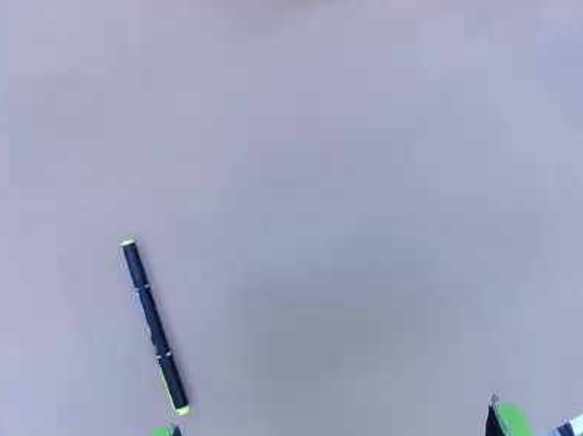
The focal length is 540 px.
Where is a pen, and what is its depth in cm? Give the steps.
Position in the image: (155, 328)
Opposite edges: (126, 240), (184, 412)
Size in pixels = √((184 − 126)² + (412 − 240)²) = 182 px
True size ≈ 13.3 cm
Depth = focal length × true size / size in pixels = 540 × 13.3 / 182 = 39.5 cm
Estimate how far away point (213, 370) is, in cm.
38.7
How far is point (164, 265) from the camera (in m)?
0.375
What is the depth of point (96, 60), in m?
0.349
